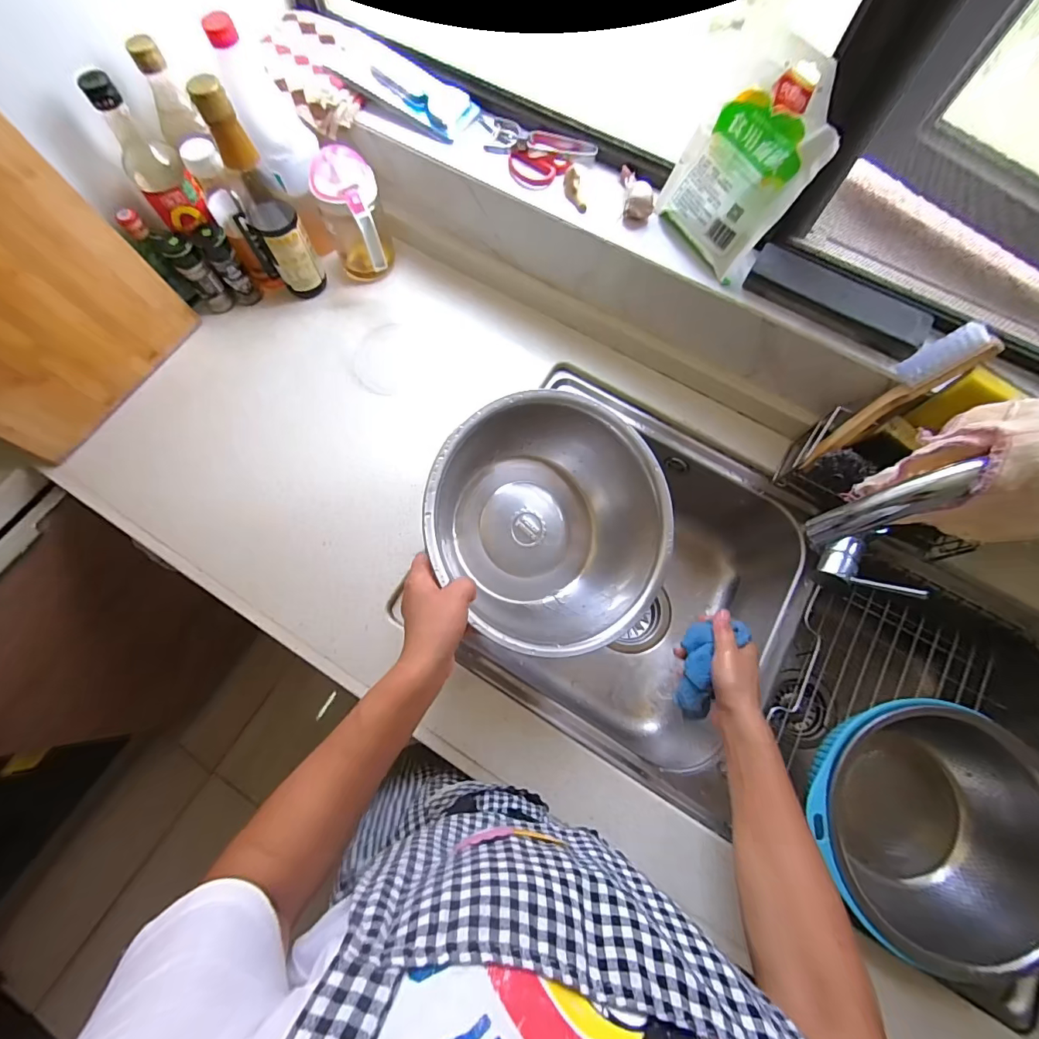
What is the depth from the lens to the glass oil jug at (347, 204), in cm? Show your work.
Opposite edges: (325, 144), (382, 276)
Actual size across the view ≈ 19.8 cm
Apparent size = √((382 - 325)² + (276 - 144)²) = 144 px
Focal length ≈ 460 px
Distance from the camera = focal length · actual size / apparent size = 460 · 19.8 / 144 = 63.2 cm
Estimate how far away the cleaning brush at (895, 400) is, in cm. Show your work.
Opposite edges: (796, 463), (1000, 339)
Actual size across the view ≈ 25.5 cm
Apparent size = √((1000 - 796)² + (463 - 339)²) = 239 px
Distance from the camera = focal length · actual size / apparent size = 460 · 25.5 / 239 = 49.1 cm
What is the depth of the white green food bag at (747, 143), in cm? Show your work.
Opposite edges: (828, 56), (691, 247)
Actual size across the view ≈ 23.9 cm
Apparent size = √((828 - 691)² + (247 - 56)²) = 235 px
Distance from the camera = focal length · actual size / apparent size = 460 · 23.9 / 235 = 46.8 cm
